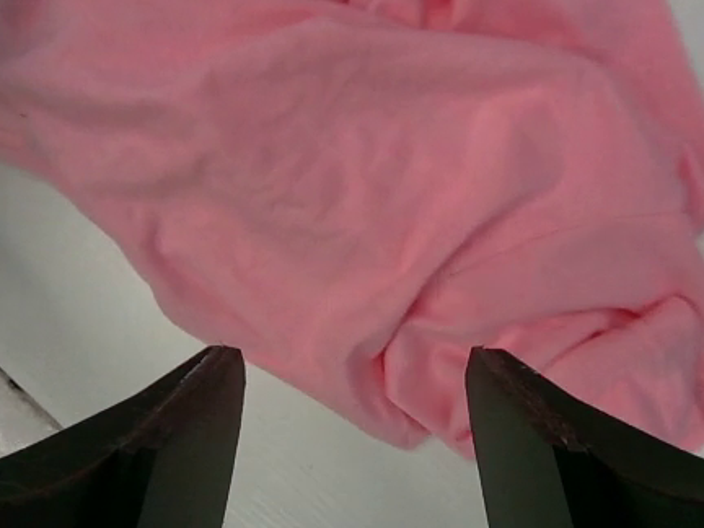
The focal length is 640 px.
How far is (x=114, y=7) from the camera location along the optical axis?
8.94 inches

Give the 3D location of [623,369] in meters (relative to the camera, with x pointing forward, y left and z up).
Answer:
(0.250, -0.106, -0.041)

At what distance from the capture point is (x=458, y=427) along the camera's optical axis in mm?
273

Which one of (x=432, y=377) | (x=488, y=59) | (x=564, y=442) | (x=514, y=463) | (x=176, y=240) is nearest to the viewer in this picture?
(x=564, y=442)

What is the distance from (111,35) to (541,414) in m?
0.203

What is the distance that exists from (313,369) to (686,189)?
0.521 ft

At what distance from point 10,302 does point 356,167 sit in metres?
0.190

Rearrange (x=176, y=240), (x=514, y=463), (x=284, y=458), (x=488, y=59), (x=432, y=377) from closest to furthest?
1. (x=514, y=463)
2. (x=488, y=59)
3. (x=176, y=240)
4. (x=432, y=377)
5. (x=284, y=458)

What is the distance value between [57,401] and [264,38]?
8.16 inches

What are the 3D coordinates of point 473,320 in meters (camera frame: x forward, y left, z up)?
(0.243, -0.046, -0.021)

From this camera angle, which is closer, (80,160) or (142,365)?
(80,160)

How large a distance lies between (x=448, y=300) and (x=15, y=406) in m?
0.226

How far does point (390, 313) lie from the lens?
0.245m

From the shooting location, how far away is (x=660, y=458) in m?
0.078

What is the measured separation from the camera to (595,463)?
77mm

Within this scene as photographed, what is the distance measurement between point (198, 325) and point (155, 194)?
0.219ft

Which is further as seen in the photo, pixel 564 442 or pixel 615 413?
pixel 615 413

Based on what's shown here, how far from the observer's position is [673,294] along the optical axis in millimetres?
233

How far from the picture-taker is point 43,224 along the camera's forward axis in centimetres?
29.8

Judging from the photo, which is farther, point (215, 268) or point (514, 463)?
point (215, 268)

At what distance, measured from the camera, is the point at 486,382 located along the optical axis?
126mm

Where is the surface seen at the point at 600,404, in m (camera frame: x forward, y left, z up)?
(0.252, -0.098, -0.056)

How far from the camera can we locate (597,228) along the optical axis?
0.743ft
